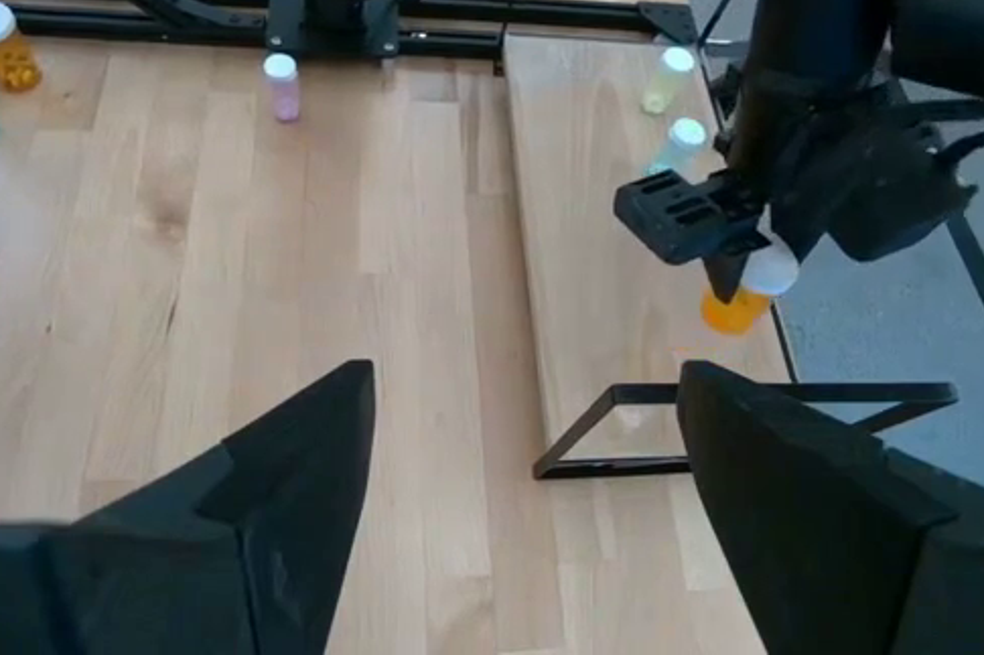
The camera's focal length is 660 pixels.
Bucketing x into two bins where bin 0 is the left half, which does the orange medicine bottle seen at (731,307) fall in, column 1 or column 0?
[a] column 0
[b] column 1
b
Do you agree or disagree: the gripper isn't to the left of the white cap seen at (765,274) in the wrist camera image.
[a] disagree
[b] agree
a
